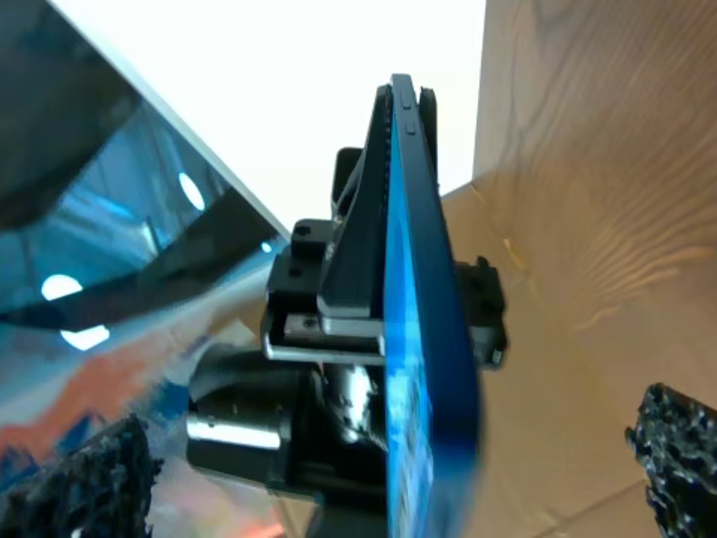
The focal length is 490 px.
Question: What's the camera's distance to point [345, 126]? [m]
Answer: Maybe 0.632 metres.

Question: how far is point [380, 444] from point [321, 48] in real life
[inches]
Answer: The distance is about 16.1 inches.

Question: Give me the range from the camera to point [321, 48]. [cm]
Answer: It's 49.4 centimetres away.

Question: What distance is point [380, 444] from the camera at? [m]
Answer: Its depth is about 0.231 metres.

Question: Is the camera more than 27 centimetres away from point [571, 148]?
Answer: Yes

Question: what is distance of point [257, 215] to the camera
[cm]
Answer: That's 81.9 centimetres.

